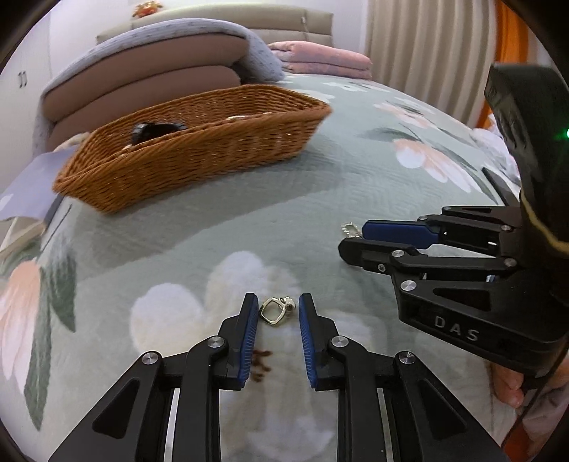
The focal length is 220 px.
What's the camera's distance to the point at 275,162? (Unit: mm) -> 222 mm
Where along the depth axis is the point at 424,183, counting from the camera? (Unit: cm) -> 21.8 cm
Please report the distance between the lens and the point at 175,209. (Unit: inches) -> 6.8 in
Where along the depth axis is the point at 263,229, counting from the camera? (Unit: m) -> 0.161 m
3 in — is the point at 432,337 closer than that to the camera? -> no
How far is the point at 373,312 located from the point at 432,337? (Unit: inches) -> 1.8 in
